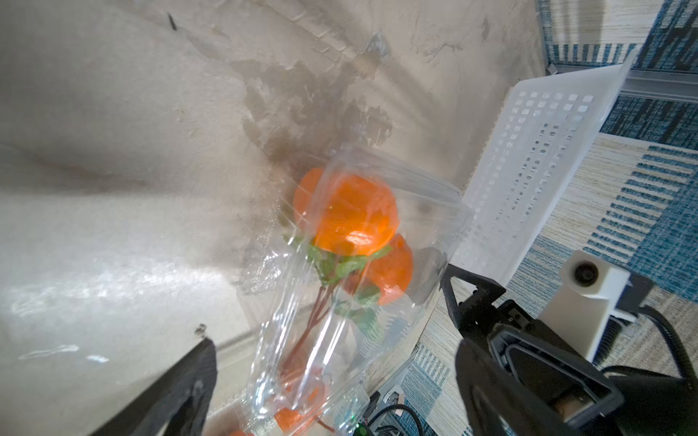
**I need the approach-axis distance from the fingertips to the white basket at pixel <556, 109>.**
0.260 m

**How should I move — left/right, up/down — so the gripper aims at the white basket at pixel <556, 109>?**
0.272 m to the right / 0.057 m up

